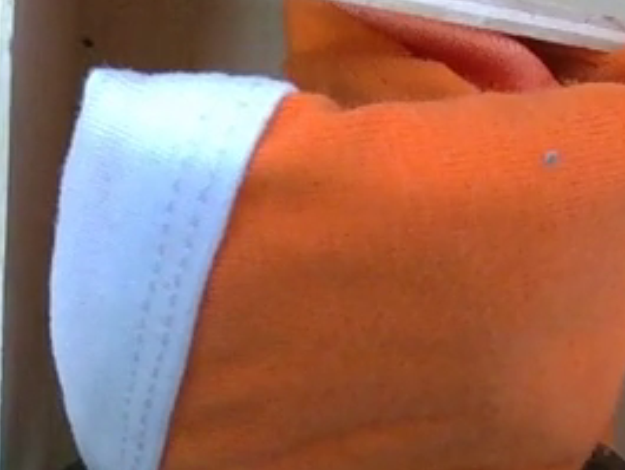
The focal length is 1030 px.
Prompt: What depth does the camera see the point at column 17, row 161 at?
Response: Maybe 11.3 centimeters.

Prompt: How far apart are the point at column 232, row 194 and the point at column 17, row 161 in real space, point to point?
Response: I'd say 3.1 centimeters.

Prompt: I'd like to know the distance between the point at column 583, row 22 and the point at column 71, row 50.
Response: Looks like 7.0 centimeters.

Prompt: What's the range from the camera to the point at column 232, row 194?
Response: The point at column 232, row 194 sits about 9.4 centimeters away.

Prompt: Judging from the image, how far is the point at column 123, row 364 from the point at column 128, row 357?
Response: approx 0.1 centimeters

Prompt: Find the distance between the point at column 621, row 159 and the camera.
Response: About 9.4 centimeters from the camera.

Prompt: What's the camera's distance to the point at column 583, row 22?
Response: The camera is 10.6 centimeters from the point at column 583, row 22.

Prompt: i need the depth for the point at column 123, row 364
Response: The camera is 10.2 centimeters from the point at column 123, row 364.

